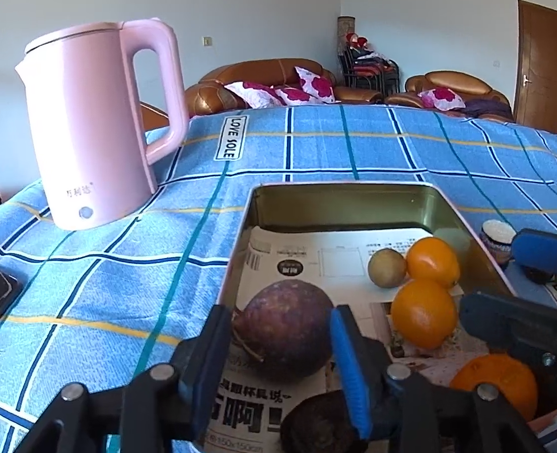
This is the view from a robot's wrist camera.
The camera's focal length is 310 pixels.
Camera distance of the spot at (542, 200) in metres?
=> 0.29 m
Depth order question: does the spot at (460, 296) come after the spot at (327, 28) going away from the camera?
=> no
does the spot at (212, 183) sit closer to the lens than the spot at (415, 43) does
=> yes
